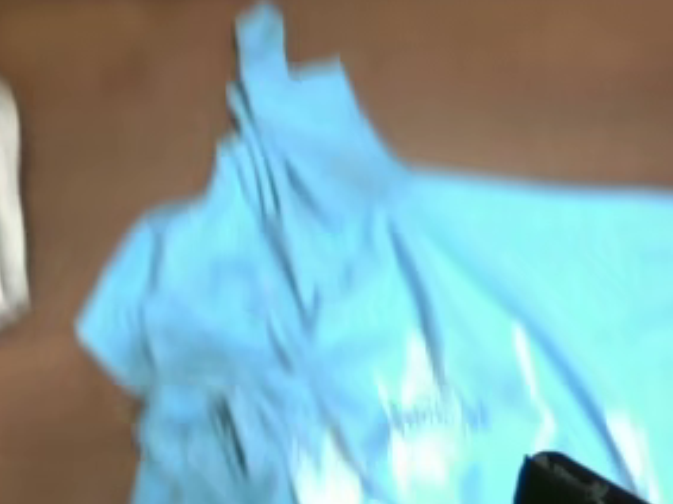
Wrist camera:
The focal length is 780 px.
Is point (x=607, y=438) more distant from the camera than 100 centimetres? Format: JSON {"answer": false}
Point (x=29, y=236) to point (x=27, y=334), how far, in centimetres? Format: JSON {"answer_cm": 6.6}
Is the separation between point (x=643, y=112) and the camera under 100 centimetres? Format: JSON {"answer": true}
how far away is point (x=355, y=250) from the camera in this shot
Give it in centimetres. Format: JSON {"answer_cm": 51.4}
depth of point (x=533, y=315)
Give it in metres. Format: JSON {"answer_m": 0.517}
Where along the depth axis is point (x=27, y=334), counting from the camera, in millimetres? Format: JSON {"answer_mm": 475}
